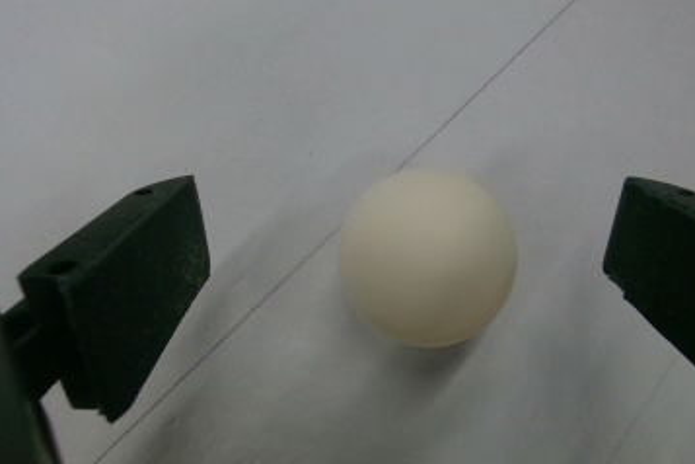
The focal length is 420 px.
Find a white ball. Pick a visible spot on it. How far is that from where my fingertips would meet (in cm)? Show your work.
Where the fingertips would meet: at (397, 211), depth: about 10.8 cm
White ball: at (429, 258), depth: about 8.1 cm
Forward = object depth - fingertip depth = 8.1 - 10.8 = -2.7 cm
Right of the fingertips: about 0.5 cm
Down from the fingertips: about 1.0 cm
Distance = sqrt(forward^2 + right^2 + down^2) = sqrt((-2.7)^2 + 0.5^2 + 1.0^2) = 2.9 cm
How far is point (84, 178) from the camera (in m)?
0.112
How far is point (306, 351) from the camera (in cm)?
10.5
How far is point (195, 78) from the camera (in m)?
0.123
